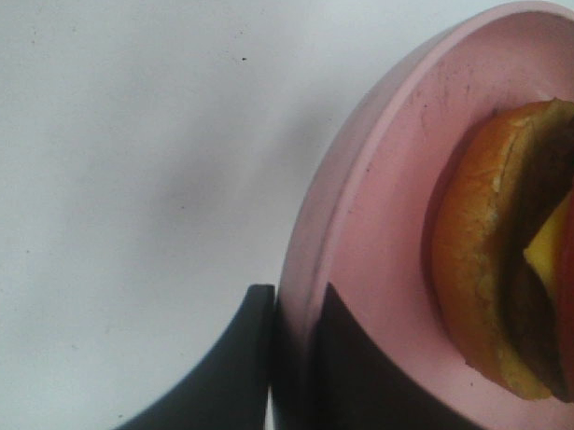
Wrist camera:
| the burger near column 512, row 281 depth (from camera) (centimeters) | 13 |
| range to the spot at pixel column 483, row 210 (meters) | 0.14 |
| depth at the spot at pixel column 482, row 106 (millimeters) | 154 |
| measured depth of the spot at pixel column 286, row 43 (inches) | 10 |
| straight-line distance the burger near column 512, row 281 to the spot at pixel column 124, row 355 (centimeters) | 18 |
